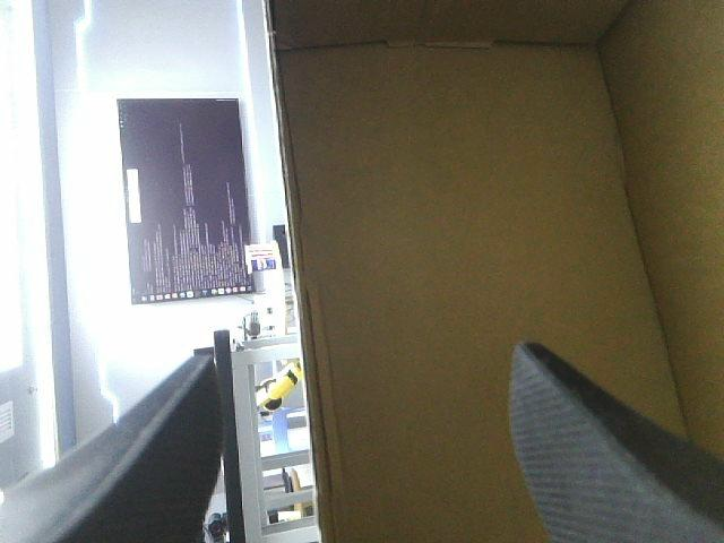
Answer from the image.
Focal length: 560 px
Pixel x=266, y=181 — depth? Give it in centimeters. Around 503 cm.
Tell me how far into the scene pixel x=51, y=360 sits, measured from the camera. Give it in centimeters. I'd estimate 425 cm.
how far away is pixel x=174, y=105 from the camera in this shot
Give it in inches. Depth: 196 in.
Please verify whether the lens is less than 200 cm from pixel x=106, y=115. Nope
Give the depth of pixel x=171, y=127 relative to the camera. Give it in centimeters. Around 496 cm.
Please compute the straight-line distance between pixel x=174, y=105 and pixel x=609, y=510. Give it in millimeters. Roughly 5335 mm.
